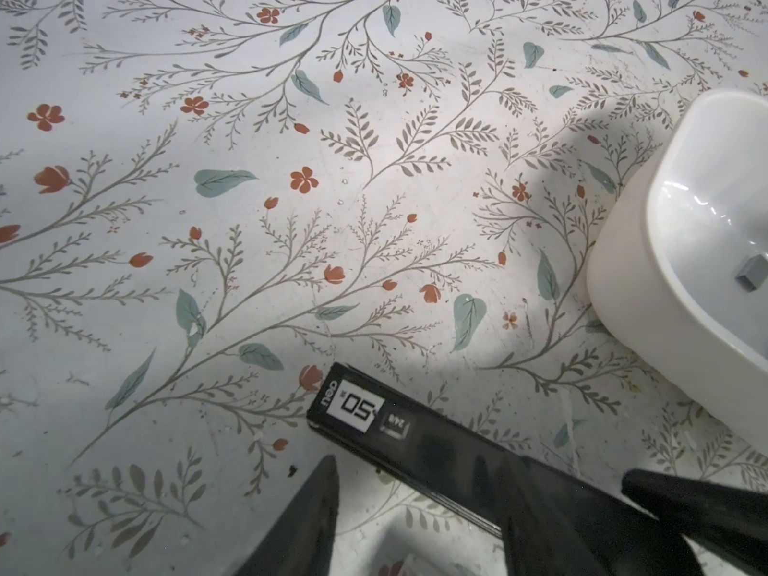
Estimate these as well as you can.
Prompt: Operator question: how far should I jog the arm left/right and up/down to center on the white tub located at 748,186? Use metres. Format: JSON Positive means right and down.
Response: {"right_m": 0.230, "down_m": -0.047}

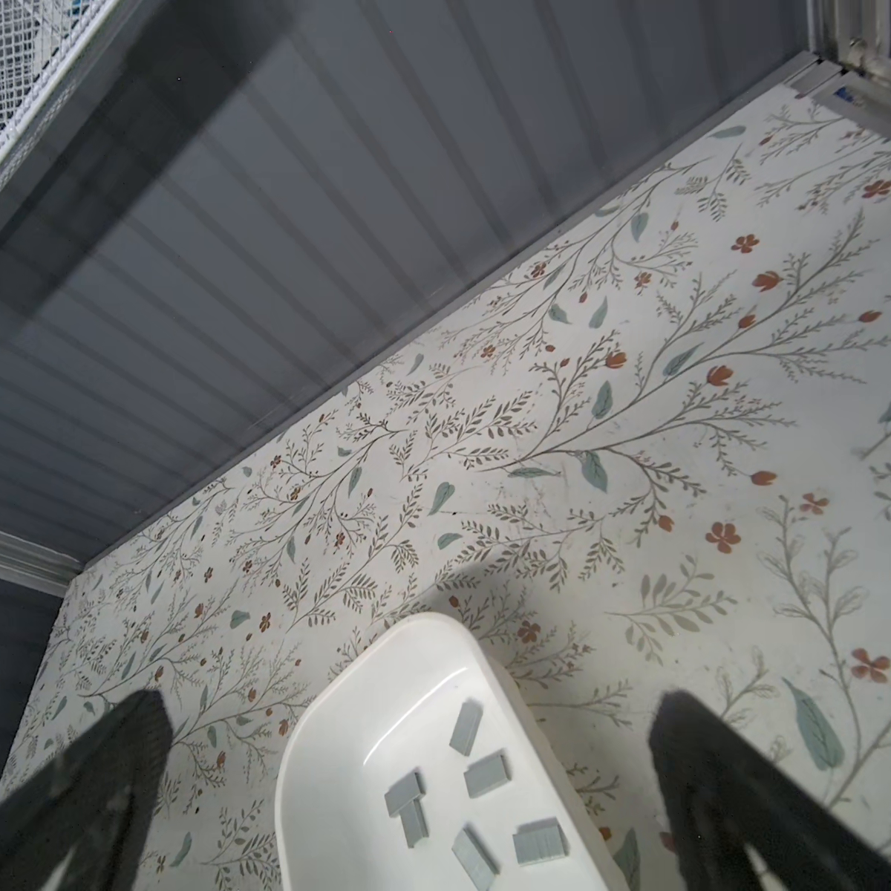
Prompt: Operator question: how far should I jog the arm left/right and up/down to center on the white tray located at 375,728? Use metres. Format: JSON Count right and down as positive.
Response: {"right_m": -0.022, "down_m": 0.236}

